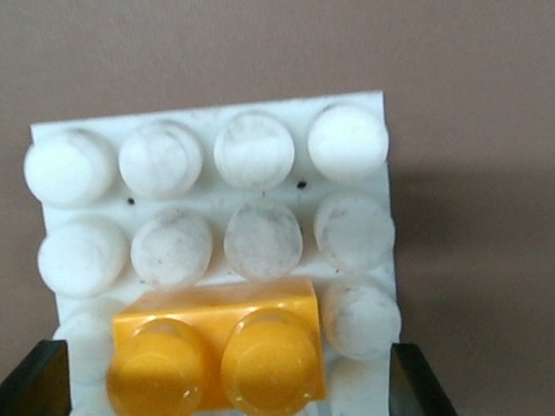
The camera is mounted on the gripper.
[INFO] sideways and up-down fingertip shift to the yellow block at (217, 350) (cm): left 0.4, up 0.2
[INFO] range to the yellow block at (217, 350) (cm): 16.3
